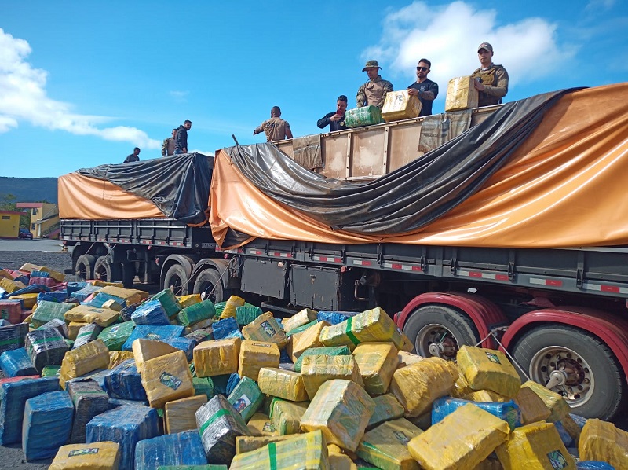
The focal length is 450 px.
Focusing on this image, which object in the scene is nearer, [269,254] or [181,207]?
[269,254]

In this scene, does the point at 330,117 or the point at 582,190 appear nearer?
the point at 582,190

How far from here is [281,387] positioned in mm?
3816

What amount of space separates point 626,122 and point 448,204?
175 cm

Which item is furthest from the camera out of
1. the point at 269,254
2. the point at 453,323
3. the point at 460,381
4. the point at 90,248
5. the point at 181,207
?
the point at 90,248

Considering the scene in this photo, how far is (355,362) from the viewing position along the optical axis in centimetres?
360

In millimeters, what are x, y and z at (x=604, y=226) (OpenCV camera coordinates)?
(2533, -72, 3949)

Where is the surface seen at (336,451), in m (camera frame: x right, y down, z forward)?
(0.14, 1.40, 2.92)

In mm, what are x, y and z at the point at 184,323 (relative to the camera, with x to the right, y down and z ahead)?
(-1839, 1250, 6402)

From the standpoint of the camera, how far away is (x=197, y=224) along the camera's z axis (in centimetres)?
912

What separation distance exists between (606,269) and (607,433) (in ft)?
4.49

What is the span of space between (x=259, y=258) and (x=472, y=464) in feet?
18.1

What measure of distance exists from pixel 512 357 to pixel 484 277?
0.85 metres

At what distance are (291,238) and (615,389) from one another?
14.4 feet

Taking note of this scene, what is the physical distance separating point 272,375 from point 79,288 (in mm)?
7502

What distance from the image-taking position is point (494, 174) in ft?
15.5

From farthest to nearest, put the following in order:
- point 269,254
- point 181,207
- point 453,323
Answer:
point 181,207
point 269,254
point 453,323

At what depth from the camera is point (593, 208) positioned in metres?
4.05

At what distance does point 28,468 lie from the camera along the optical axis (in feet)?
12.1

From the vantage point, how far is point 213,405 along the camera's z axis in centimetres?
357

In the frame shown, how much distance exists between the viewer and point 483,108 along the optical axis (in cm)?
493

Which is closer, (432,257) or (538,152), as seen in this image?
(538,152)

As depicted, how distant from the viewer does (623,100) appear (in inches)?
155
